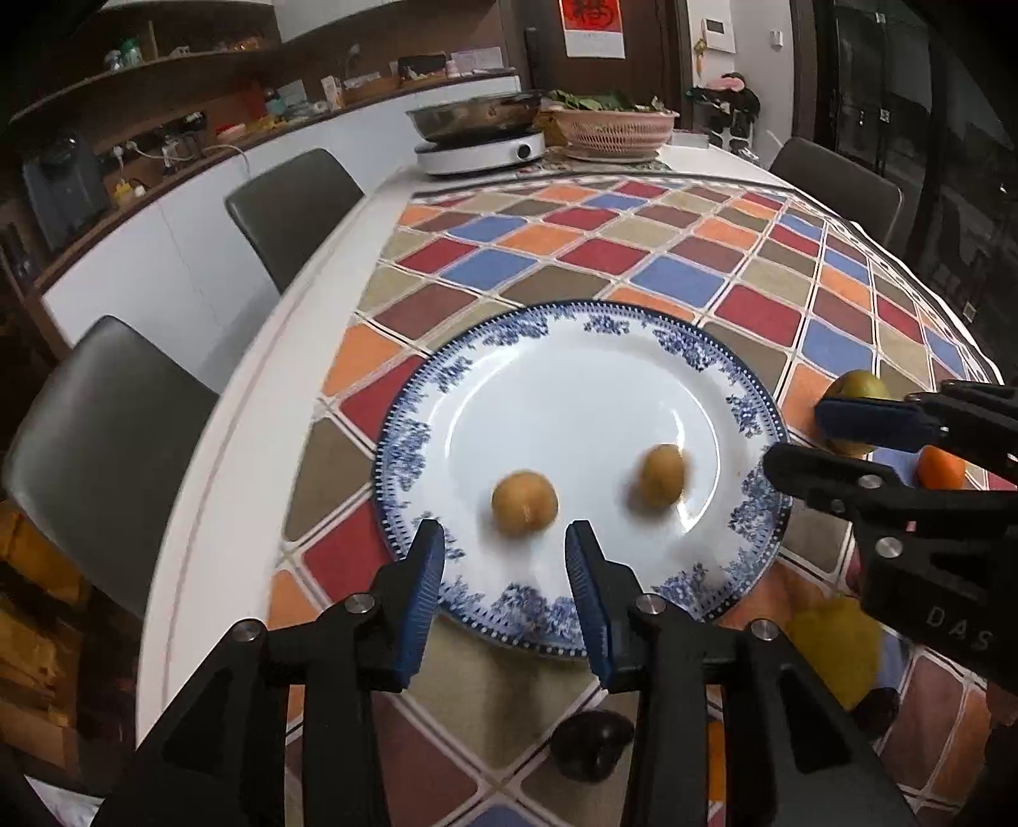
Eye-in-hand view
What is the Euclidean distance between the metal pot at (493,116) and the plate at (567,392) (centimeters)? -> 57.3 cm
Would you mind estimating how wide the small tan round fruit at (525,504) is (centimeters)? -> 2.8 cm
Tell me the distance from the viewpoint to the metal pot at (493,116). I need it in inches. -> 19.3 in
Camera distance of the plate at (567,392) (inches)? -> 8.6 in
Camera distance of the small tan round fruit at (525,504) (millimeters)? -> 159 mm
